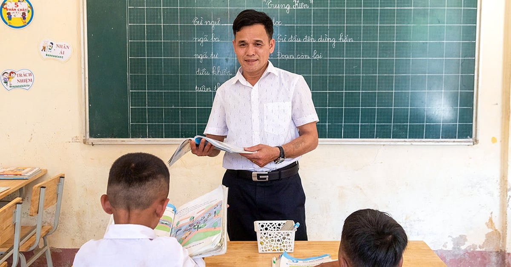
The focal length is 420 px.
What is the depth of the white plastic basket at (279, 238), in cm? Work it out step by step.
Edges: (254, 225), (298, 225)
Physical span ≈ 16.3 cm
Span in pixels = 298 − 254 = 44 px
Distance from the camera = focal length × physical span / span in pixels = 420 × 16.3 / 44 = 155.6 cm
